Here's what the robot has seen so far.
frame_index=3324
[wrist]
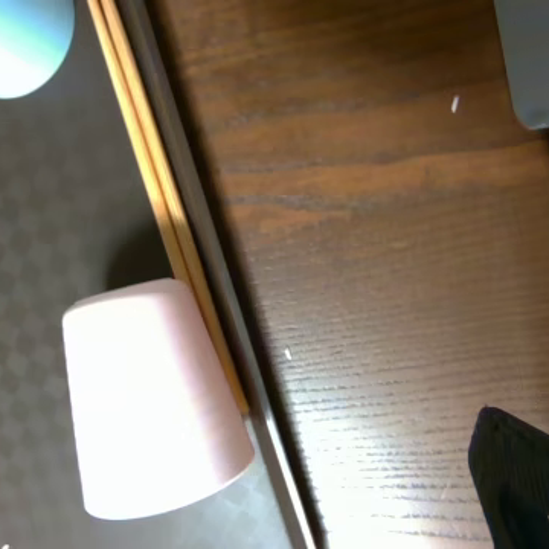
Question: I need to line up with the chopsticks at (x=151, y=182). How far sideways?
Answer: left: 34 mm

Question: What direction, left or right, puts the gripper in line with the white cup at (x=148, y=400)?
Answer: left

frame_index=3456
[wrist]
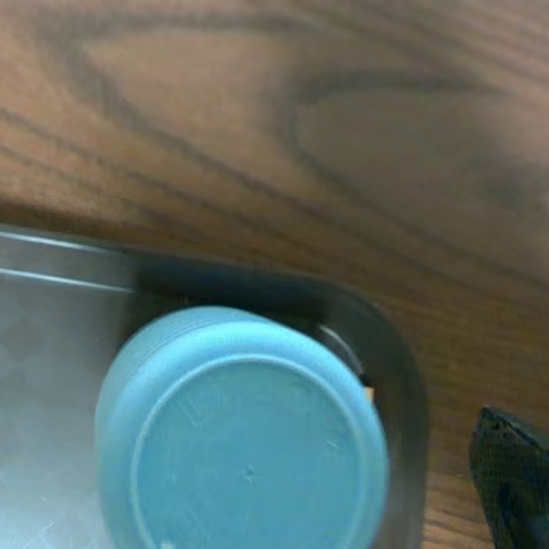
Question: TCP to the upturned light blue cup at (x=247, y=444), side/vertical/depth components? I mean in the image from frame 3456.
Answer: right: 5 mm, up: 3 mm, back: 1 mm

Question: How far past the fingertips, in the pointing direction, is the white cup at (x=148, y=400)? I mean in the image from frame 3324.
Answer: 83 mm

